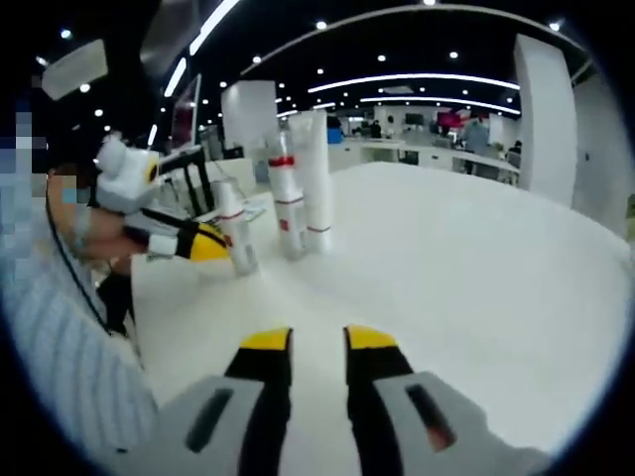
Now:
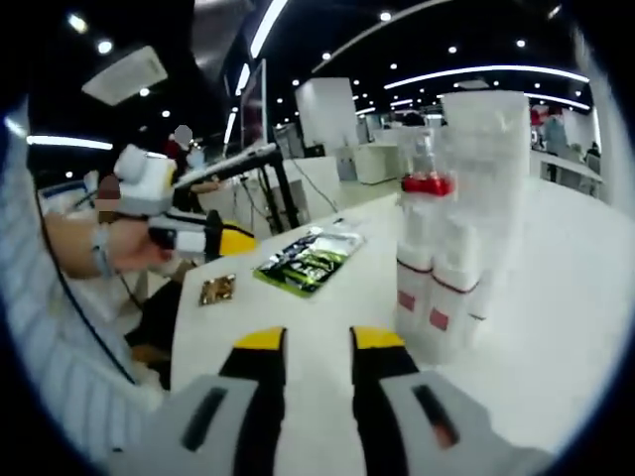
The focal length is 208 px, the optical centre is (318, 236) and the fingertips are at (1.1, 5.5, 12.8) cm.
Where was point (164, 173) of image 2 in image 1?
[144, 167]
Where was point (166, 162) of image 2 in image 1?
[147, 155]
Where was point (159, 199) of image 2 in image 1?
[136, 196]
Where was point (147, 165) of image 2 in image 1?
[127, 158]
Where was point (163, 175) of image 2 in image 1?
[143, 169]
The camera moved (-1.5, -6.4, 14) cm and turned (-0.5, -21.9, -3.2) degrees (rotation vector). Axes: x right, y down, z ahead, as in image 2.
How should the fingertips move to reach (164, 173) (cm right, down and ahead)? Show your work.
In image 1: (144, 167)
Lens distortion: too large to triangulate
Depth by eye ≈ 17.6 cm
Right of the camera ≈ -17.0 cm
Down from the camera ≈ -7.0 cm
From the fingertips = (right, down, depth) − fingertips = (-17.0, -7.0, 17.6) − (1.1, 5.5, 12.8) = (-18.1, -12.5, 4.8) cm
Is that point where the fingertips would close? no
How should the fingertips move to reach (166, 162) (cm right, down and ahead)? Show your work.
In image 1: (147, 155)
Lens distortion: too large to triangulate
Depth by eye ≈ 17.8 cm
Right of the camera ≈ -17.2 cm
Down from the camera ≈ -8.4 cm
From the fingertips = (right, down, depth) − fingertips = (-17.2, -8.4, 17.8) − (1.1, 5.5, 12.8) = (-18.3, -13.9, 5.0) cm
Is that point where the fingertips would close? no
